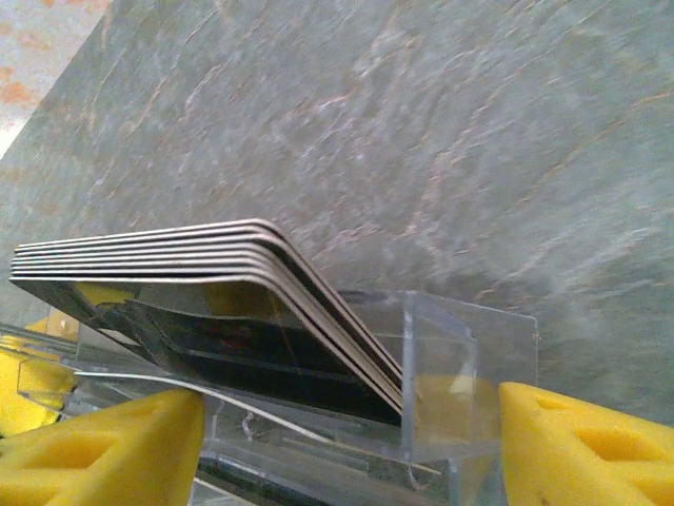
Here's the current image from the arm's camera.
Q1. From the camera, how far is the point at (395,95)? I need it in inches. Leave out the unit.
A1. 6.9

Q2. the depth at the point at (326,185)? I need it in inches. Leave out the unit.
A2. 7.6

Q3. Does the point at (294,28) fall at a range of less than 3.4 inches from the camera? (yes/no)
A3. No.

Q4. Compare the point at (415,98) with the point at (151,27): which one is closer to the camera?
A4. point at (415,98)

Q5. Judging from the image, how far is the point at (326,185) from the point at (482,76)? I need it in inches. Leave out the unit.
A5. 3.1

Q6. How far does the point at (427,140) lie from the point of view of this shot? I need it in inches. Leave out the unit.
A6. 6.5

